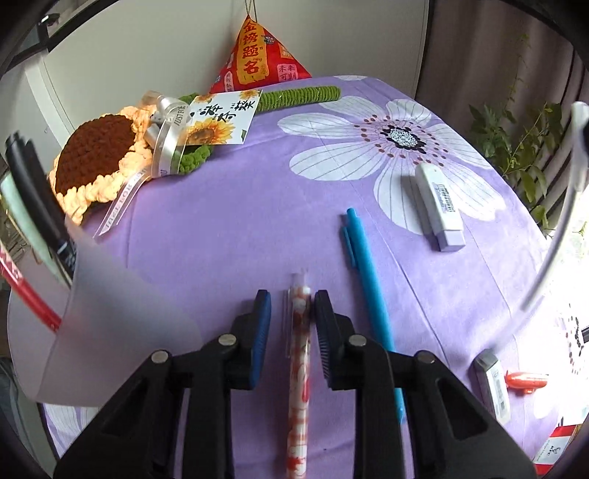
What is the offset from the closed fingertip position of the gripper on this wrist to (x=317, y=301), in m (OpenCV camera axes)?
(0.011, -0.003, -0.018)

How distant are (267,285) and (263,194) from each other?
75mm

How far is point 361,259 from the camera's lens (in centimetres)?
13.2

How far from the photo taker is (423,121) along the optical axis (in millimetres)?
235

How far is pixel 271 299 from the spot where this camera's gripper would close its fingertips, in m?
0.01

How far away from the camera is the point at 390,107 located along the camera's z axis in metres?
0.25

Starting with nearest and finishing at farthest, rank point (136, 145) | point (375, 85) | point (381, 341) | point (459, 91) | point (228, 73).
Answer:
point (381, 341), point (136, 145), point (375, 85), point (228, 73), point (459, 91)

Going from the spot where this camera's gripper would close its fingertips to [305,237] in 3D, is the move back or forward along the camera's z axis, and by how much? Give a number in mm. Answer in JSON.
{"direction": "forward", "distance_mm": 21}

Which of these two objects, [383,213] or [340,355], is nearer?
[340,355]

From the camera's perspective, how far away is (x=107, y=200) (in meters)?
0.15

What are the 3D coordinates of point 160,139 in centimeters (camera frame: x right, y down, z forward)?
(-12.0, -8.9, 15.9)

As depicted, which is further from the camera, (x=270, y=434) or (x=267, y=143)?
(x=267, y=143)

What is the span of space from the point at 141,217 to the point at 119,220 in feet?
0.08

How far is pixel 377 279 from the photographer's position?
0.12 m

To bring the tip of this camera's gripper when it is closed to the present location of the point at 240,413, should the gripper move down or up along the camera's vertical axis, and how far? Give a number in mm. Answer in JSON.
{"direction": "down", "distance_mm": 59}

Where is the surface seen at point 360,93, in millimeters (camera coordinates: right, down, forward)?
(96, -219, 276)

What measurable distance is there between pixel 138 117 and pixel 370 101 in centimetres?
31.0

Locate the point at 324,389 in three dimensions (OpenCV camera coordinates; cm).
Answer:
(1.5, 7.9, 10.0)

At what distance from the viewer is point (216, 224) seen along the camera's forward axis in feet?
0.53

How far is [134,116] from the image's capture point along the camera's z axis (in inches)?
8.03

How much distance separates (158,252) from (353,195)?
0.16 meters

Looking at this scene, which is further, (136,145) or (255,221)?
(136,145)

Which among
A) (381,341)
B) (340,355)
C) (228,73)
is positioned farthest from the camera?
(228,73)

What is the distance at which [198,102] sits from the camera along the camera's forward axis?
0.22 metres

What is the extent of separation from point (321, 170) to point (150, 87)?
49.3 cm

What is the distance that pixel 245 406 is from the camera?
0.314 feet

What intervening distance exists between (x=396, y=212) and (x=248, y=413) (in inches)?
6.54
